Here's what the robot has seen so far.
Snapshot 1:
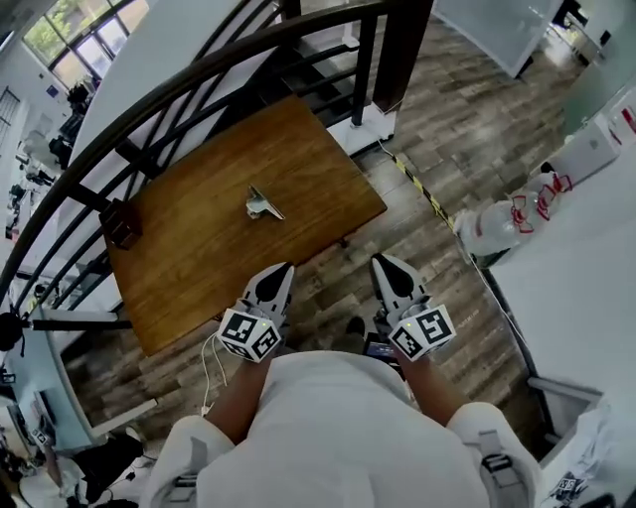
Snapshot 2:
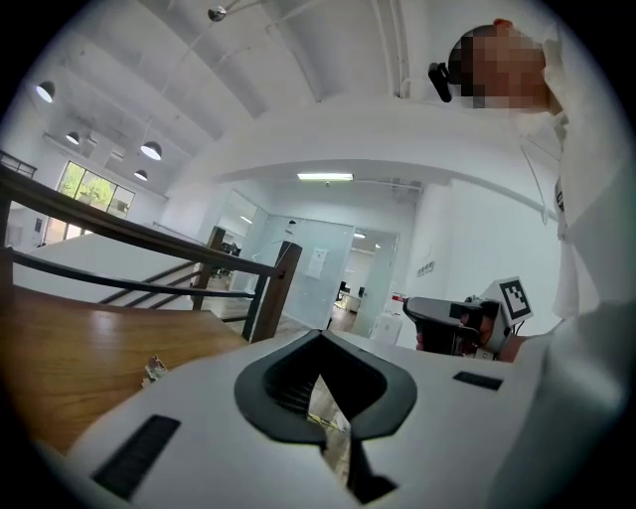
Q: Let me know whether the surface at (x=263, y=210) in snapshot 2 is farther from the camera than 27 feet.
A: No
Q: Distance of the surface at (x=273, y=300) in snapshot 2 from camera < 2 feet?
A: No
